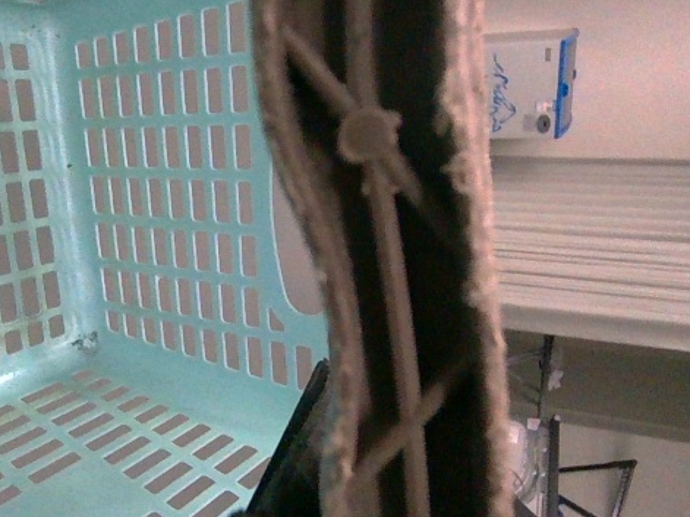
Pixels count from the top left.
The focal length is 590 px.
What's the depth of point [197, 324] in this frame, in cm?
31.5 cm
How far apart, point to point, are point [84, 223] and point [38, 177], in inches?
1.4 in
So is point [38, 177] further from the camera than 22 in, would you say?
no
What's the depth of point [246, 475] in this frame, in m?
0.274 m
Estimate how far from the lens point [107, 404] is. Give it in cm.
31.7 cm
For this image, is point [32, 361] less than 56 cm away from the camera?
yes
